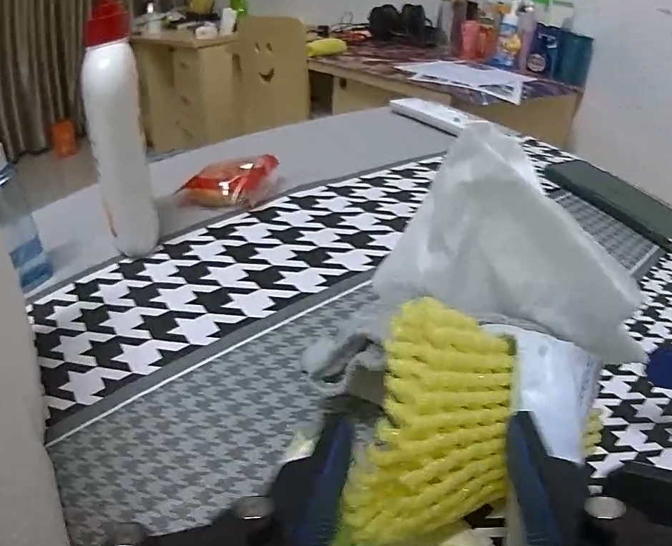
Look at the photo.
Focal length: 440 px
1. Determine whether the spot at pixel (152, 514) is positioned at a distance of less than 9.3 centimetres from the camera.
No.
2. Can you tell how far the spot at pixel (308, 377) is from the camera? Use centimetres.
Looks like 21.0 centimetres.
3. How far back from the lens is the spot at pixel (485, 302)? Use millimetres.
I'd estimate 140 millimetres.
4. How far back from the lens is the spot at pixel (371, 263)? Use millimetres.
The camera is 284 millimetres from the spot at pixel (371, 263).
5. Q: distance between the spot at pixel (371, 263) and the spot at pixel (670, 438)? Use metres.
That's roughly 0.207 metres.
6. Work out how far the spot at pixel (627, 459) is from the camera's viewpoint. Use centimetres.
15.8 centimetres.
